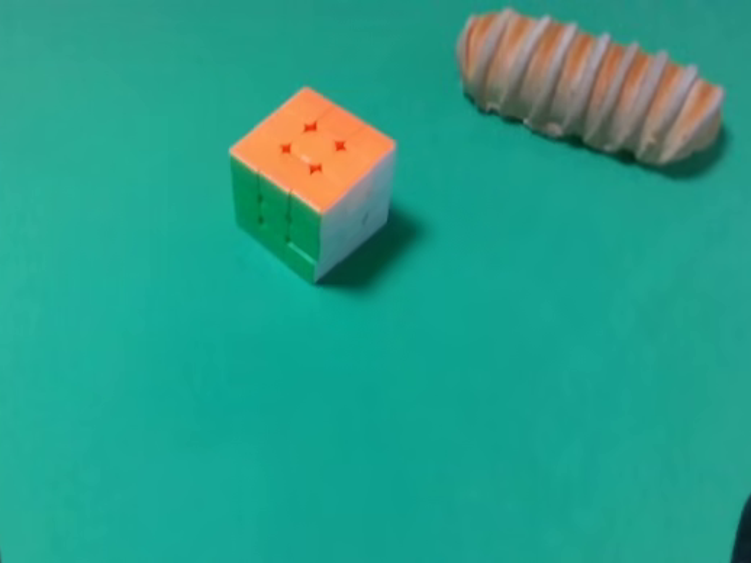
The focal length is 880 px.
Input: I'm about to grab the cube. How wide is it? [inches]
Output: about 3.2 inches
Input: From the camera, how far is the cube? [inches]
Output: about 15.6 inches
